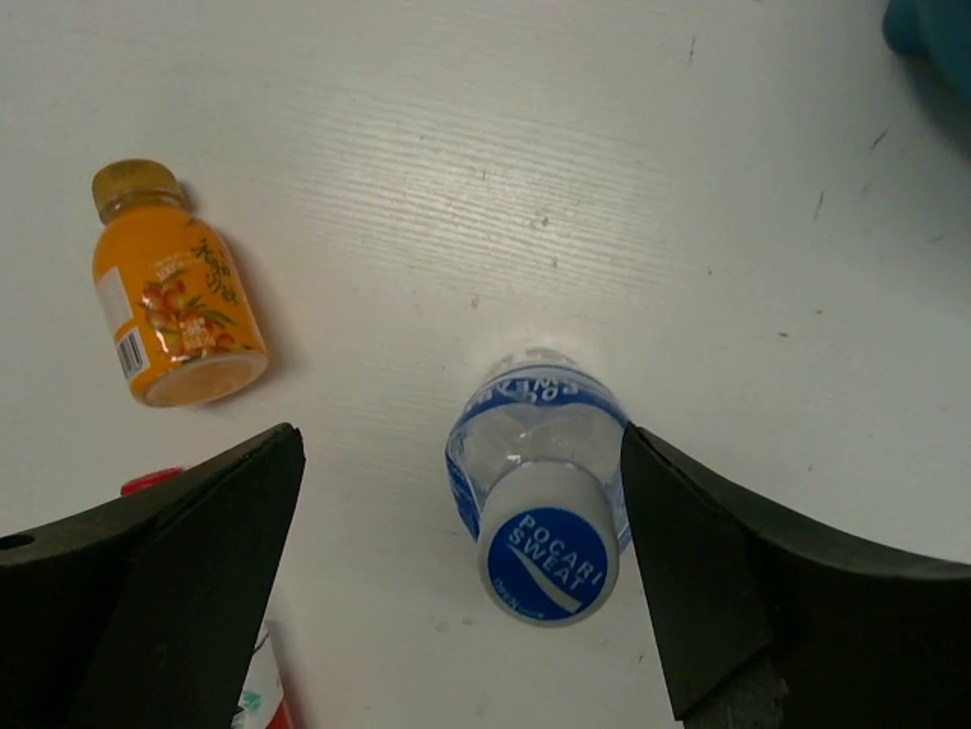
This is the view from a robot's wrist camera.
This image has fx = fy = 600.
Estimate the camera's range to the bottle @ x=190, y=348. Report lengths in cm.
It's 26.1 cm away.
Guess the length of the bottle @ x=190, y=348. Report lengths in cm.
About 12.1 cm.
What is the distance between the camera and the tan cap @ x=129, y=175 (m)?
The depth is 0.281 m.
